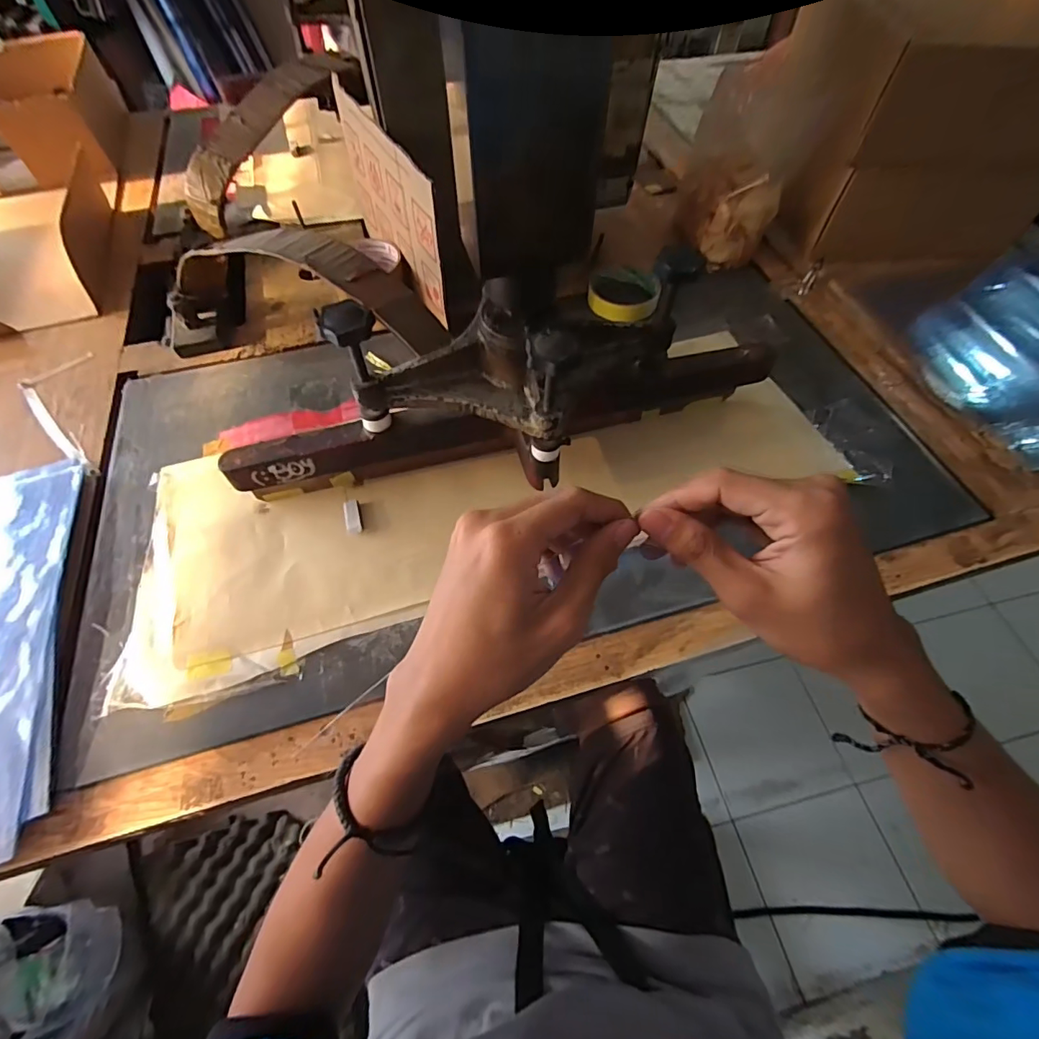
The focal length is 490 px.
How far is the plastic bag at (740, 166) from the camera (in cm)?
57.0
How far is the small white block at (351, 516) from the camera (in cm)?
41.5
